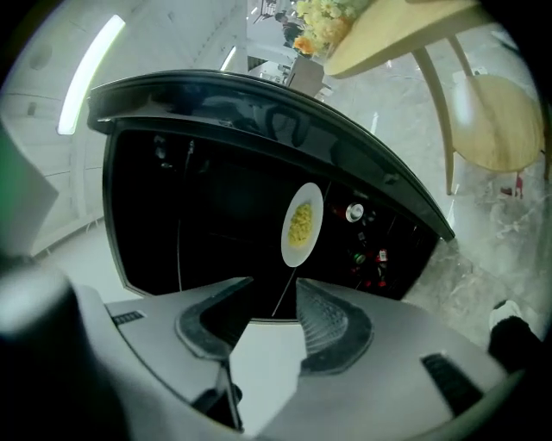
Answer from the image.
pixel of the plate ... column 301, row 225
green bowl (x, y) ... Green bowl not found.
farther item, the spot at pixel column 347, row 139 vs the spot at pixel column 208, row 138 ... The spot at pixel column 208, row 138.
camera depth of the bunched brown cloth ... Not visible.
